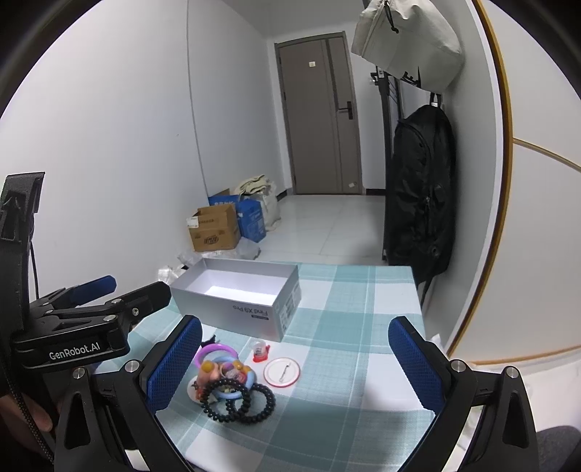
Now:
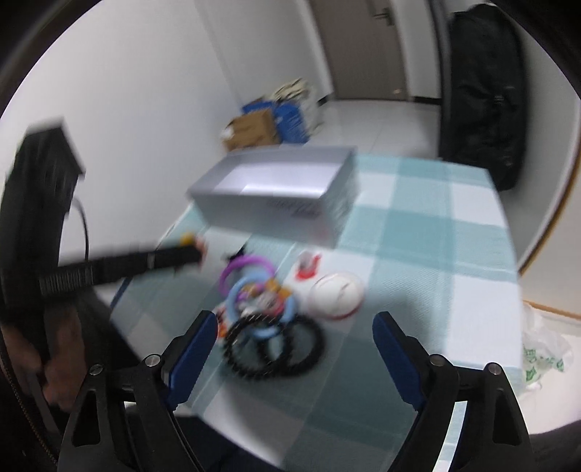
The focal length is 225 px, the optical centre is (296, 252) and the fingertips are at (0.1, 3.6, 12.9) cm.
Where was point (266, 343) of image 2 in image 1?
[232, 402]
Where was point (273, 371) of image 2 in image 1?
[237, 420]
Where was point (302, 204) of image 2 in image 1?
[258, 311]
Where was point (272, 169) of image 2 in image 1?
[235, 277]
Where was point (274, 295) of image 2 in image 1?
[238, 371]
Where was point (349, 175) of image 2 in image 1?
[294, 285]
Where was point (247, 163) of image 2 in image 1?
[214, 269]
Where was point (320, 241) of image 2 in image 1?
[270, 336]
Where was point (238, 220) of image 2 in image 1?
[207, 316]
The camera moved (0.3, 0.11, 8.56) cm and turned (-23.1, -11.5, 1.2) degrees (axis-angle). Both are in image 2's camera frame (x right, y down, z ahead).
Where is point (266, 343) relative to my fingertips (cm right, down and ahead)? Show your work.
Same point in image 1: (232, 402)
Lens distortion: too large to triangulate
Depth by eye: about 15.8 cm
Right of the camera: about -2.3 cm
Down from the camera: about 6.9 cm
Offset = (right, down, depth) - fingertips = (-2.3, 6.9, 15.8) - (0.1, 3.6, 12.9) = (-2.4, 3.3, 2.9) cm
Between the fingers? no
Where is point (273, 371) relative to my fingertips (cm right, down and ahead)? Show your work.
Same point in image 1: (237, 420)
Lens distortion: too large to triangulate
Depth by eye: about 13.5 cm
Right of the camera: about -1.5 cm
Down from the camera: about 8.1 cm
Offset = (right, down, depth) - fingertips = (-1.5, 8.1, 13.5) - (0.1, 3.6, 12.9) = (-1.6, 4.5, 0.6) cm
Between the fingers? no
